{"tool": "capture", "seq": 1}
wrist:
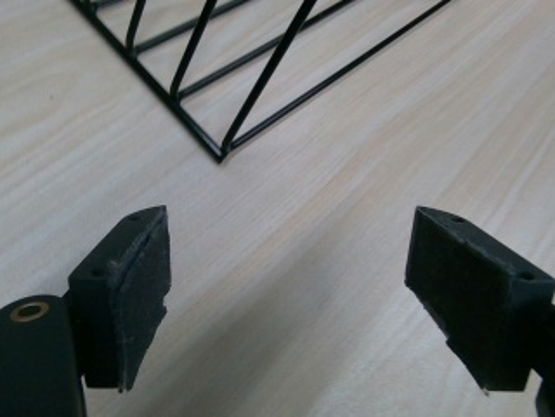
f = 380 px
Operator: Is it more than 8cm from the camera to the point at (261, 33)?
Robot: Yes.
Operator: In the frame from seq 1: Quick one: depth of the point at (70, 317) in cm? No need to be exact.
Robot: Its depth is about 6cm.
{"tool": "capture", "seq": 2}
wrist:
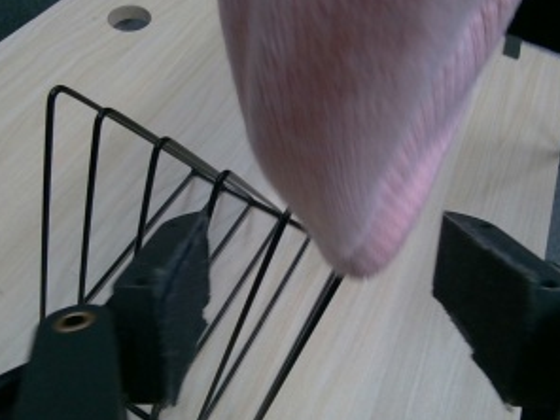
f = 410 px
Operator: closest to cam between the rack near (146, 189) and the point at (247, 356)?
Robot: The point at (247, 356) is nearer the lens.
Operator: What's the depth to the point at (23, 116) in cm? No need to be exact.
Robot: I'd estimate 40cm.
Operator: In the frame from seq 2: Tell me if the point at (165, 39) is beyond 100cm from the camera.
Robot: No.
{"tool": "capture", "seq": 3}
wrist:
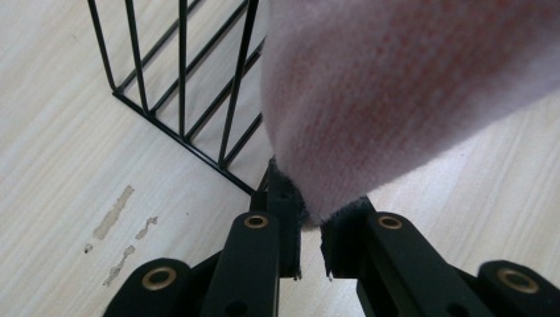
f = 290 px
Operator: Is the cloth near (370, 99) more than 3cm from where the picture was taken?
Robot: Yes.
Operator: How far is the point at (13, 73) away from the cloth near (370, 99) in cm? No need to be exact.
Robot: Looks like 27cm.
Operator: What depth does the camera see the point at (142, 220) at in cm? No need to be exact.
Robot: Maybe 19cm.
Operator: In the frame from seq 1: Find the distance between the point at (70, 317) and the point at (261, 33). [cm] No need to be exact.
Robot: Roughly 17cm in a straight line.
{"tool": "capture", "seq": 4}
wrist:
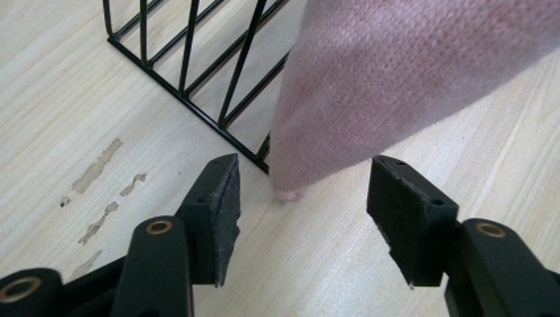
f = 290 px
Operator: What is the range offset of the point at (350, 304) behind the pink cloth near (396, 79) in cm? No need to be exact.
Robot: The point at (350, 304) is 10cm farther back.
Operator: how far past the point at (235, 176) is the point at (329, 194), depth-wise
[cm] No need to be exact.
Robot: Just about 8cm.
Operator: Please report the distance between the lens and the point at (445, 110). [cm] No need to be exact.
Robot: That's 7cm.
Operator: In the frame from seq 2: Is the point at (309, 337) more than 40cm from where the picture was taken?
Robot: No.
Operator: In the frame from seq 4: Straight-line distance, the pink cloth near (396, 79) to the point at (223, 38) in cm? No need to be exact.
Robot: ~16cm
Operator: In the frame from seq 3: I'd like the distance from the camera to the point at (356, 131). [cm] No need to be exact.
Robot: Maybe 7cm.
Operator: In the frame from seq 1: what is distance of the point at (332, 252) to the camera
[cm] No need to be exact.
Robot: Depth: 15cm.
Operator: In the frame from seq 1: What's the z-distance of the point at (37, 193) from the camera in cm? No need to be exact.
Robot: 13cm from the camera.
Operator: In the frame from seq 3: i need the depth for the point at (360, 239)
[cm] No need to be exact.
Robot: It's about 8cm away.
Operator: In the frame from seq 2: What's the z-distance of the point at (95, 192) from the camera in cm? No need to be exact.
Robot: Depth: 37cm.
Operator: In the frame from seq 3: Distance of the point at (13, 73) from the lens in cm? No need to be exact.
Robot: That's 21cm.
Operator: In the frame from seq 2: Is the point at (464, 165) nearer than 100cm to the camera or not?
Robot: Yes.
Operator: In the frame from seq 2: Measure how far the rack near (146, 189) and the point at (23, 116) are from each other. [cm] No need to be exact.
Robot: Roughly 16cm in a straight line.
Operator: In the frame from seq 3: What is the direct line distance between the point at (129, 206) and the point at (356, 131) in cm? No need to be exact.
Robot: It's about 18cm.
